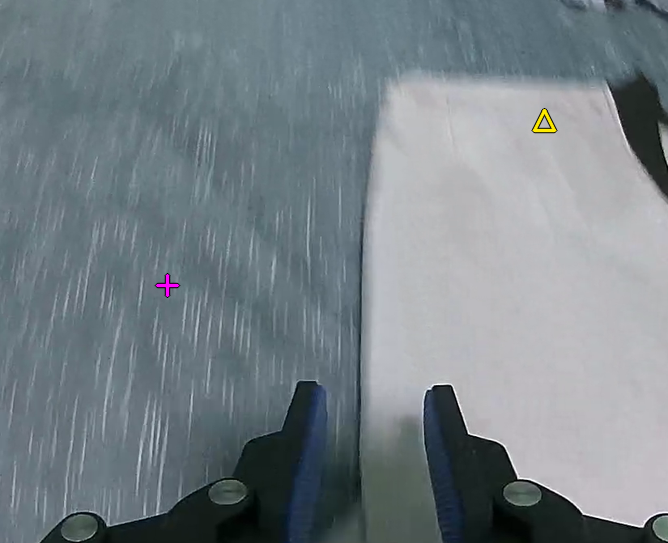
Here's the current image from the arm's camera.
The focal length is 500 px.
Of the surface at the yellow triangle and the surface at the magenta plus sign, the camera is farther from the surface at the yellow triangle.
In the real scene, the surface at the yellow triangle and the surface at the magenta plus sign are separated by 232 mm, point to point.
